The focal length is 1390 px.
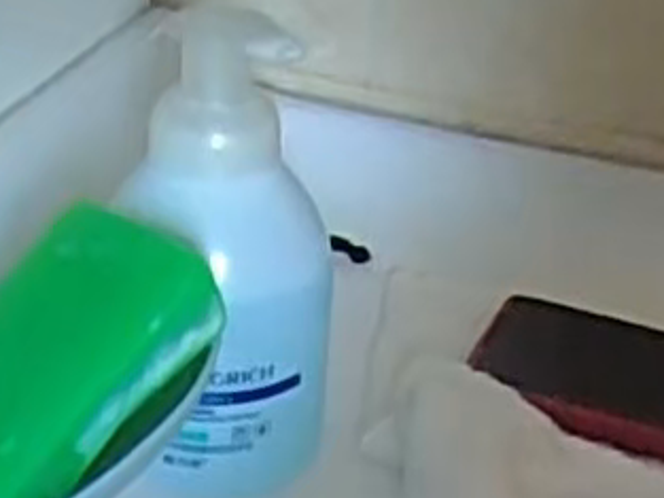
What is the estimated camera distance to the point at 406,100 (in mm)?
686

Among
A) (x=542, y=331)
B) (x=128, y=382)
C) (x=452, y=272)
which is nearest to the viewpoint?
(x=128, y=382)

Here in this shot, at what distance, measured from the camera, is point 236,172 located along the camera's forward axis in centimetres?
44.2

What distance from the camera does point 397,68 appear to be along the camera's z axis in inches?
27.13

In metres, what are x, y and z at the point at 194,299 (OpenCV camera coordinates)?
(-0.041, 0.015, 0.410)

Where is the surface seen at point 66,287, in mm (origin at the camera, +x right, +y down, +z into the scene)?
(-79, 11, 413)

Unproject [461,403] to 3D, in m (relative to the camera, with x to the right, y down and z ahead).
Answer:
(0.048, 0.058, 0.522)

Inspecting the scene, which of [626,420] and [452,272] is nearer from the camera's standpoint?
[626,420]

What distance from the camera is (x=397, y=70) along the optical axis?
0.690 m

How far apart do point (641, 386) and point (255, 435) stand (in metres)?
0.163

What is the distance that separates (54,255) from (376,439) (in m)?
0.156

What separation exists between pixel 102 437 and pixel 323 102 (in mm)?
338

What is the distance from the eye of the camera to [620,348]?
1.889ft

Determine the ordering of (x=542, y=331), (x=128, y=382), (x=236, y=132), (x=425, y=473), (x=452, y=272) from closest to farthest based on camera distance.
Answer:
(x=128, y=382) < (x=236, y=132) < (x=425, y=473) < (x=542, y=331) < (x=452, y=272)

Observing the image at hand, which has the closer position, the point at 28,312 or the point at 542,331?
the point at 28,312

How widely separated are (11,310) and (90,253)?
0.029 m

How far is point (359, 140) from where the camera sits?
2.171 feet

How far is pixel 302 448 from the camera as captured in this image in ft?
1.605

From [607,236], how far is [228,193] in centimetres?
25.9

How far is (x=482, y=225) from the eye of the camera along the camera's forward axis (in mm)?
659

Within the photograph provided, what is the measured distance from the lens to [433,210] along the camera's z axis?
0.659 meters

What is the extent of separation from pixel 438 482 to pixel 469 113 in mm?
249

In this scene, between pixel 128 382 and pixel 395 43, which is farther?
pixel 395 43
